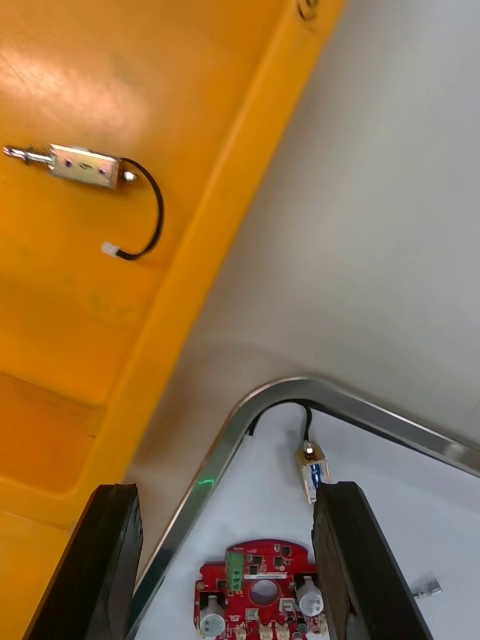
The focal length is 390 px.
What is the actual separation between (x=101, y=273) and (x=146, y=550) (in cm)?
18.3

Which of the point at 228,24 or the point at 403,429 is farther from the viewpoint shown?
the point at 403,429

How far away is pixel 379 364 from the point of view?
231 mm

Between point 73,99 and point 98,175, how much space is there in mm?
42

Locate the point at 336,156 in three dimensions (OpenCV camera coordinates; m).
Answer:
(0.055, -0.079, 0.201)

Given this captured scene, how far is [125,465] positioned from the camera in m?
0.162

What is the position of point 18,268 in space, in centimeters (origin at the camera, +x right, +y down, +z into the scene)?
(-11.0, -2.2, 20.2)

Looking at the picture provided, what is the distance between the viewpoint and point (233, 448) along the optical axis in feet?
0.663

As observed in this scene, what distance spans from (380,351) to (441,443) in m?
0.059

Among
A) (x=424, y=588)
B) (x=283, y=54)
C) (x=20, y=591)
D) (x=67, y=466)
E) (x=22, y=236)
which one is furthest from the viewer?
(x=424, y=588)

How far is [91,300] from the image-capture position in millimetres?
209

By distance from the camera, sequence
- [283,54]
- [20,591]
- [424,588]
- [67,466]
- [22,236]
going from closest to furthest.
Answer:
[283,54] → [67,466] → [22,236] → [20,591] → [424,588]

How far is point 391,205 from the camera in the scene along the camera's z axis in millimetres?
209

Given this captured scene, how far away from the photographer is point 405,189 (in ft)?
0.679

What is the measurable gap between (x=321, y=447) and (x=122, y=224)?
17.3 cm

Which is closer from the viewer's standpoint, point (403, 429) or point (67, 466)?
point (67, 466)

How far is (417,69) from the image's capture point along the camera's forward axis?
0.193 m

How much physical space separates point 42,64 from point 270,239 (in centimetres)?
13.6

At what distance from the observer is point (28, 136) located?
187 millimetres

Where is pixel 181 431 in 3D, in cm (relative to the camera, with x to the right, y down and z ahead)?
(-2.9, 7.3, 23.5)

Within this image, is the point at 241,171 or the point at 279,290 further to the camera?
the point at 279,290

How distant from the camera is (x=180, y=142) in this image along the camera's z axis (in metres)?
0.192

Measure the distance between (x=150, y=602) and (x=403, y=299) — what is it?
25.1cm
